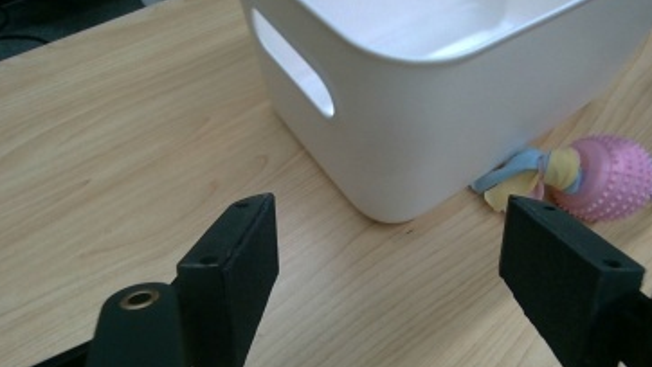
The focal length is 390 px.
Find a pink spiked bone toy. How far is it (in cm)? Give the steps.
Position in the image: (606, 177)
Edge pixels: (572, 143), (588, 219)
Apparent size = √((588 - 572)² + (219 - 143)²) = 78 px
Real size ≈ 5.0 cm
Depth = focal length · real size / apparent size = 390 · 5.0 / 78 = 25.0 cm
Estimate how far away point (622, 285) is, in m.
0.07
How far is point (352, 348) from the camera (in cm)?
22.9
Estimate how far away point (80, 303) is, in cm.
23.9
